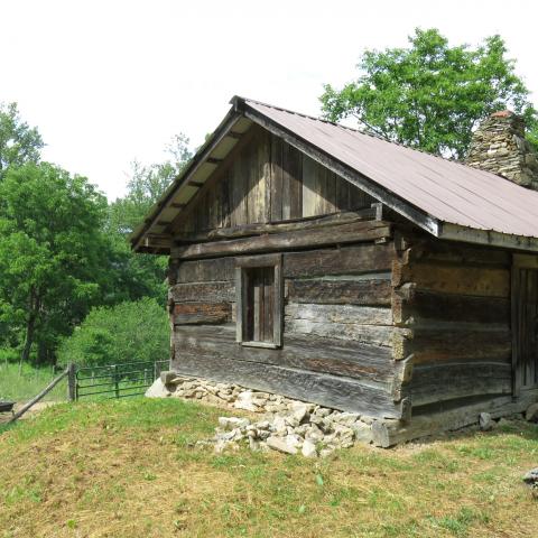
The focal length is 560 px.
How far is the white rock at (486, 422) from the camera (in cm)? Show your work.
Edge pixels: (485, 412), (485, 431)
True size ~ 28.0 cm
Apparent size = 431 - 412 = 19 px
Distance from the camera = focal length * true size / apparent size = 560 * 28.0 / 19 = 825.3 cm
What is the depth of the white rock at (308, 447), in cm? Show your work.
Edge pixels: (308, 439), (308, 457)
True size ~ 22.2 cm
Apparent size = 457 - 439 = 18 px
Distance from the camera = focal length * true size / apparent size = 560 * 22.2 / 18 = 690.7 cm
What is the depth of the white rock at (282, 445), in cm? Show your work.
Edge pixels: (266, 439), (297, 450)
True size ~ 42.0 cm
Apparent size = sqrt((297 - 266)**2 + (450 - 439)**2) = 33 px
Distance from the camera = focal length * true size / apparent size = 560 * 42.0 / 33 = 712.7 cm
